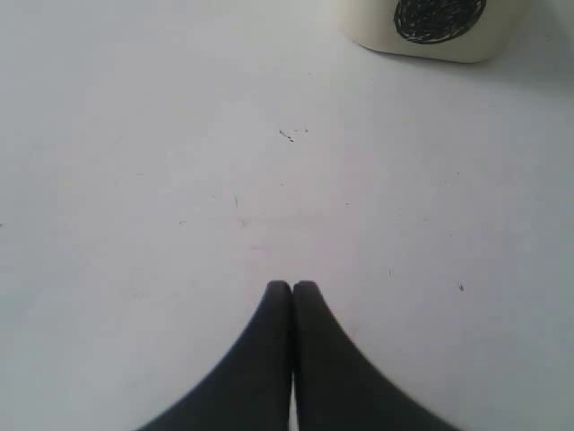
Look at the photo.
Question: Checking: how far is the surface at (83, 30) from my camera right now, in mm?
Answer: 364 millimetres

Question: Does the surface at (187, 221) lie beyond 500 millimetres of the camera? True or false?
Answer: false

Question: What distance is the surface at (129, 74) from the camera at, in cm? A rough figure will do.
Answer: 34 centimetres

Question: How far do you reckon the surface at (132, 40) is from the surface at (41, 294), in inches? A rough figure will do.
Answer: 9 inches

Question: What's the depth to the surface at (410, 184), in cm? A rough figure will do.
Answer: 30 centimetres

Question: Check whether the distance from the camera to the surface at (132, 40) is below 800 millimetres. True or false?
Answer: true

